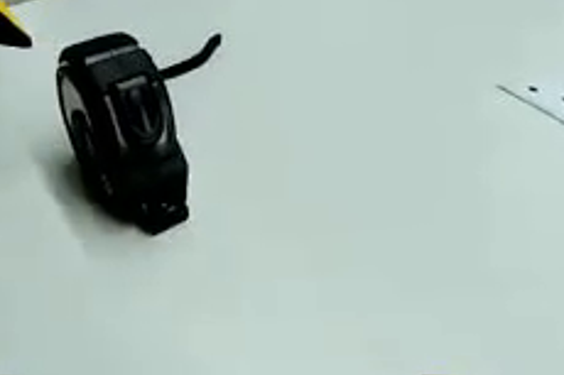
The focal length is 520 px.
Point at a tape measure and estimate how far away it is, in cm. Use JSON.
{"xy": [126, 128], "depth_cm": 25.5}
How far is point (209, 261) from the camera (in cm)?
25.8
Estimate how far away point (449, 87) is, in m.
0.405
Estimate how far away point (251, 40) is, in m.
0.475
